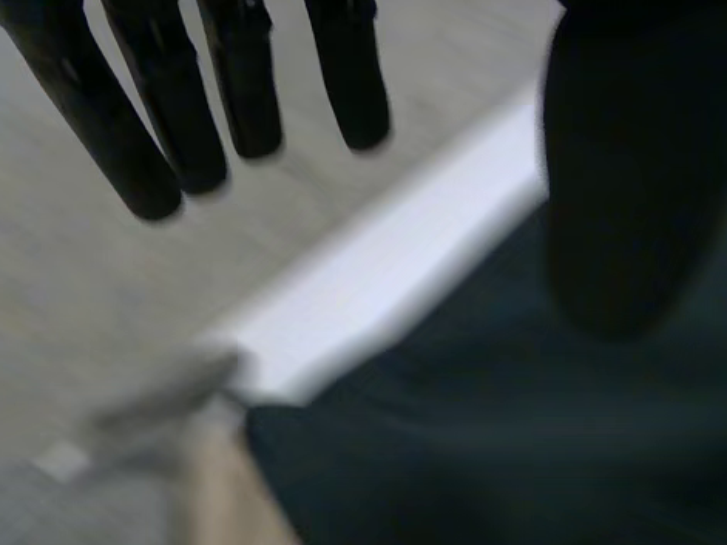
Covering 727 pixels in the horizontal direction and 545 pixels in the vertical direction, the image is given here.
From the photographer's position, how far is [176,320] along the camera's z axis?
0.678m

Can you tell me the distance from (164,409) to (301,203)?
1.219ft

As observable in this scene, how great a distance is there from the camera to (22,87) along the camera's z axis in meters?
0.567

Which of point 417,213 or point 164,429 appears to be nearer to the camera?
point 164,429

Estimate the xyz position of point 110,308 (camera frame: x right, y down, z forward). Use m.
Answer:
(-0.273, 0.038, 0.639)

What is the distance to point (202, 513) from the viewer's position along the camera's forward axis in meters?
0.372

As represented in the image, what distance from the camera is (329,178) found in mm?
740

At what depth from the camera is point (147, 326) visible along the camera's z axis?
0.662m

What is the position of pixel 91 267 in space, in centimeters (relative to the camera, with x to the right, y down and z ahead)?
(-28.4, -0.5, 62.1)

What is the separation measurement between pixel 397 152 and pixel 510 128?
14.4cm

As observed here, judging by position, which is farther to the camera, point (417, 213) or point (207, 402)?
point (417, 213)

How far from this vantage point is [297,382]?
0.527m

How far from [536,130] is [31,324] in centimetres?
59.9

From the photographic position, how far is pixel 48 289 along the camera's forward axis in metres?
0.609

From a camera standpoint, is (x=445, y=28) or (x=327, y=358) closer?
(x=327, y=358)

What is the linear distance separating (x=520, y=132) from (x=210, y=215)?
382mm

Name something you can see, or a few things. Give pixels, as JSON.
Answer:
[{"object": "shorts", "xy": [584, 480]}]

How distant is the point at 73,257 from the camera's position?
61.1 centimetres
